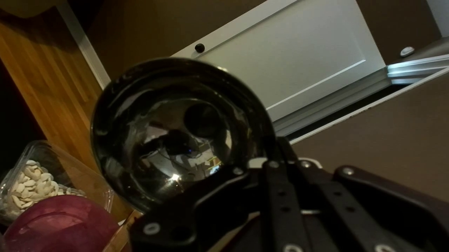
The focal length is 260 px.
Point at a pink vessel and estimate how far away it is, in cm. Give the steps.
Pixel: (63, 224)
Edge pixels: (12, 223), (116, 223)
Span in pixels = 116 − 12 = 104 px
True span ≈ 13.3 cm
Depth = focal length × true span / span in pixels = 260 × 13.3 / 104 = 33.2 cm
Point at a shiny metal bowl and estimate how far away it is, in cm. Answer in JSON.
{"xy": [179, 133], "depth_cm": 20.3}
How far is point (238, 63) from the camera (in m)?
2.23
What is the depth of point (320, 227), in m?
0.09
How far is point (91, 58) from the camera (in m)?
2.42
